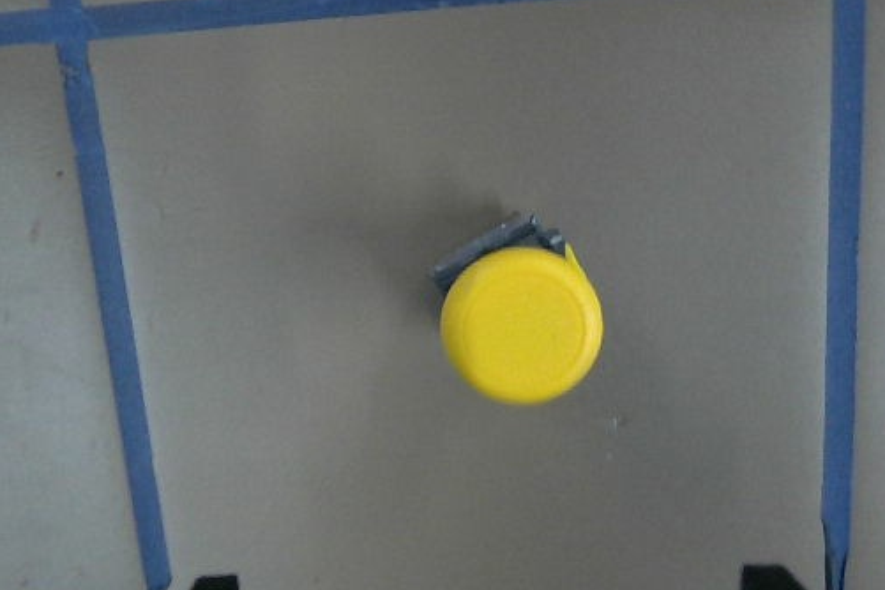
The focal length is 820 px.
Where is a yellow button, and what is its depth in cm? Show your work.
Pixel: (520, 318)
Edges: (442, 325), (601, 325)
Size in pixels = 601 - 442 = 159 px
Real size ≈ 3.9 cm
Distance = focal length × real size / size in pixels = 820 × 3.9 / 159 = 20.1 cm
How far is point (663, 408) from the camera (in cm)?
27.9
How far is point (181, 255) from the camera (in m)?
0.270
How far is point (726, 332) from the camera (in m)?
0.272
